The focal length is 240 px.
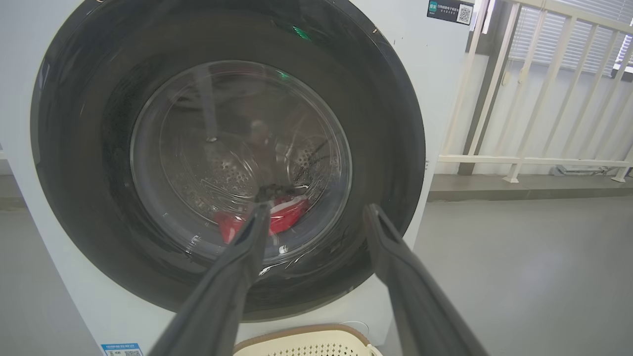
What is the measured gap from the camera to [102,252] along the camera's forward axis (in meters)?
0.306

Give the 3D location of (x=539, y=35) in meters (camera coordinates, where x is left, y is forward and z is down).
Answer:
(-1.140, 1.164, -0.697)

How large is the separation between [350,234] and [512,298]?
751 millimetres

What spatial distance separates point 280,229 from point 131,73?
12.15 inches

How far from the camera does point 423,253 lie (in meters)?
0.930

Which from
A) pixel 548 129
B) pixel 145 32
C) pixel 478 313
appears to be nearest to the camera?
pixel 145 32

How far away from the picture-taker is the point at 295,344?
46.1 centimetres

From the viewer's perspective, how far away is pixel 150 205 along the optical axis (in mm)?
343

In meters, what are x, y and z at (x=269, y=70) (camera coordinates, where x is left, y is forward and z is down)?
(0.055, 0.284, -0.120)

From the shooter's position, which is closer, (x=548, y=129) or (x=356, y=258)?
(x=356, y=258)

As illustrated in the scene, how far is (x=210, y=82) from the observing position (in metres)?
0.296

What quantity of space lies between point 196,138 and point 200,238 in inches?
6.49

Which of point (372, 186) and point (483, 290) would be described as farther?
point (483, 290)

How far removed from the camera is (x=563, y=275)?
0.827 metres

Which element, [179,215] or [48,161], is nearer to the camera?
[48,161]

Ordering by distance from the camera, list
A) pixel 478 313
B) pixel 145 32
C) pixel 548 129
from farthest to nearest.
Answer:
pixel 548 129
pixel 478 313
pixel 145 32

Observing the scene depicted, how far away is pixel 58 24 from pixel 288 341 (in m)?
0.575

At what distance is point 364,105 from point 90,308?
53.4cm

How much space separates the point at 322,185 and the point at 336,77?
0.593ft

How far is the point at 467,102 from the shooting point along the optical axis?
4.534 ft

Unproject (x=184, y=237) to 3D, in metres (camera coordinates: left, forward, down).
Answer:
(0.208, 0.377, 0.104)

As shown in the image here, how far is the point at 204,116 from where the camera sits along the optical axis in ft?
1.098

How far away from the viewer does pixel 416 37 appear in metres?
0.305
